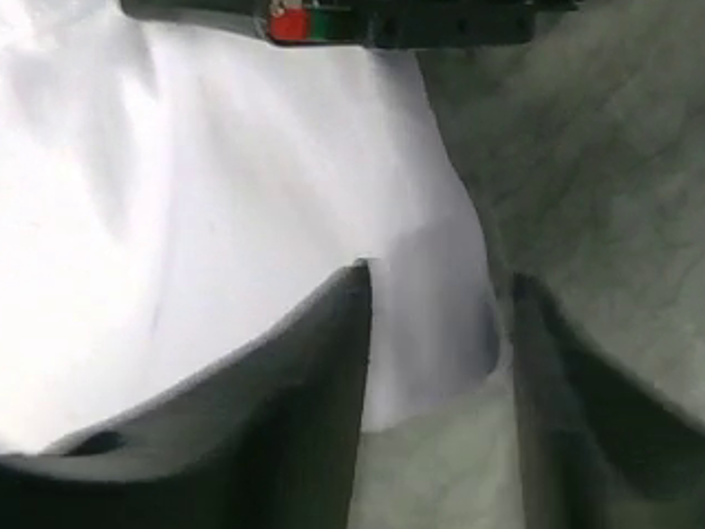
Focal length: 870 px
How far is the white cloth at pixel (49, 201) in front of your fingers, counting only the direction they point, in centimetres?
5.0 cm
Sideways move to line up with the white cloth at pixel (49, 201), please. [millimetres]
left: 101 mm
